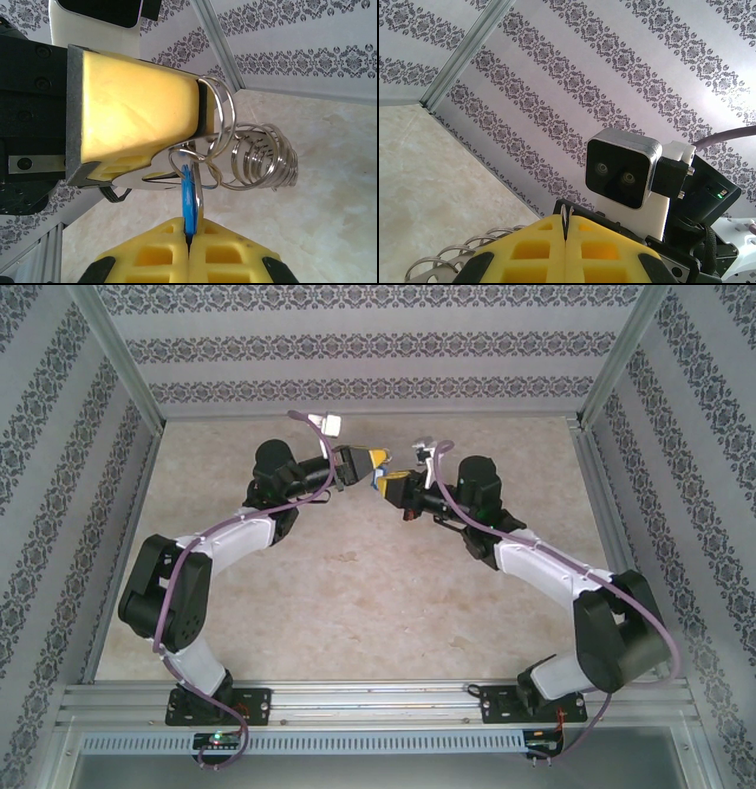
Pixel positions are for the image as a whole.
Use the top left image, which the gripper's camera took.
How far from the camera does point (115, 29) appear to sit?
0.421 feet

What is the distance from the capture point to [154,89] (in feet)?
0.205

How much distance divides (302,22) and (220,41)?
0.975ft

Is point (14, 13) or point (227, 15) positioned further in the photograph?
point (227, 15)

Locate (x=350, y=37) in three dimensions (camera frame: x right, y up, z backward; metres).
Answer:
(0.307, 0.202, -0.434)

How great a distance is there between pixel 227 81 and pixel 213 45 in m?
0.130

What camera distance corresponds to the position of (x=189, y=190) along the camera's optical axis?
0.087 metres

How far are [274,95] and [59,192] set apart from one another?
0.676m

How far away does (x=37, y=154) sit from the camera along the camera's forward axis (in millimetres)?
116

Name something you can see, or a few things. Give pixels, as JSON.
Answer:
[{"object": "keyring", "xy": [188, 200]}]

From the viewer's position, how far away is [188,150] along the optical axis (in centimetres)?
7.7

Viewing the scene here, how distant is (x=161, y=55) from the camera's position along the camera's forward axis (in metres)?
0.697

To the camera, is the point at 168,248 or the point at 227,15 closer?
the point at 168,248

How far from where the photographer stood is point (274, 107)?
60.4 cm

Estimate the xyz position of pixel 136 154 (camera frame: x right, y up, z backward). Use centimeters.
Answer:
(-1.6, -0.3, -7.0)

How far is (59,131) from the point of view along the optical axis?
0.374ft

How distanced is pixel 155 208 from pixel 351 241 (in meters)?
0.370

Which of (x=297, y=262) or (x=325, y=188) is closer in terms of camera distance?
(x=297, y=262)
